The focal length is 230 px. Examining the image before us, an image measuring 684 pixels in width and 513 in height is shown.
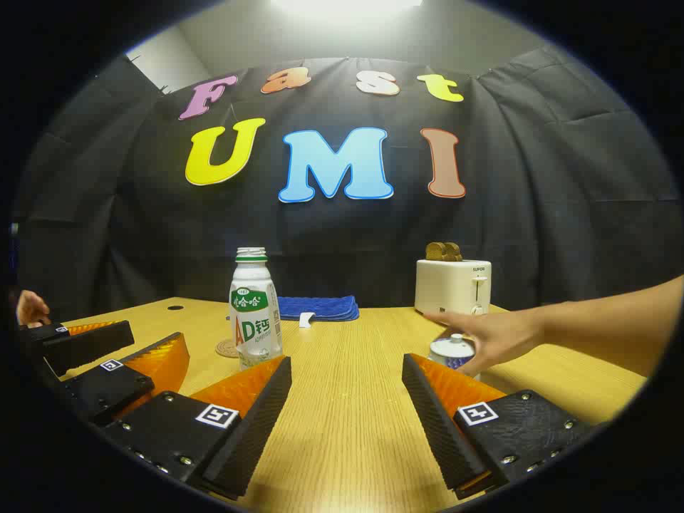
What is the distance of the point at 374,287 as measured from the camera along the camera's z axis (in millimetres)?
682

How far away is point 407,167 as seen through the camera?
666 millimetres

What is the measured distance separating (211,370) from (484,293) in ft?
1.779

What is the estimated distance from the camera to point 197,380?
21.0 centimetres

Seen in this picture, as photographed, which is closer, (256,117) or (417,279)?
(417,279)

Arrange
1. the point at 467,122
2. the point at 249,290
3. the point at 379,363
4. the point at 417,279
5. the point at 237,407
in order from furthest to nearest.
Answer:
the point at 467,122, the point at 417,279, the point at 379,363, the point at 249,290, the point at 237,407

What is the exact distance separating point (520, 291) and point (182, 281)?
117.0 cm

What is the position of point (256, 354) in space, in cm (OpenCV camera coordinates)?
(-9.6, 12.3, 21.8)

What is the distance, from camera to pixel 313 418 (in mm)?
170

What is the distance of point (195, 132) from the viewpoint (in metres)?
0.645

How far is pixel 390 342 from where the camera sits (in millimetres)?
393

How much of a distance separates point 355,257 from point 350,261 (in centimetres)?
1.8

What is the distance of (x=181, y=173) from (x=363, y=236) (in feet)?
2.362

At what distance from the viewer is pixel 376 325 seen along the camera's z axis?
50.0 cm

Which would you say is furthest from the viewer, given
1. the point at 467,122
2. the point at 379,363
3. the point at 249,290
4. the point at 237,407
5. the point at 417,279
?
the point at 467,122

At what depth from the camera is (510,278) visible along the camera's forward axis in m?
0.594

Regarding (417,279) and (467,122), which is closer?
(417,279)

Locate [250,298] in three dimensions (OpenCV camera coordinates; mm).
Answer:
(-96, 50, 219)

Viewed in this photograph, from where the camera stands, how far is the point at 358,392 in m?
0.223

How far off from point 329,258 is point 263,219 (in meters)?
0.251

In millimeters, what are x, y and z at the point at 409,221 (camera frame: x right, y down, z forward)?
(208, -122, 672)

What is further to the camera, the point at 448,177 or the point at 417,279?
the point at 448,177

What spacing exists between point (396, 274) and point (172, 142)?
1074 mm
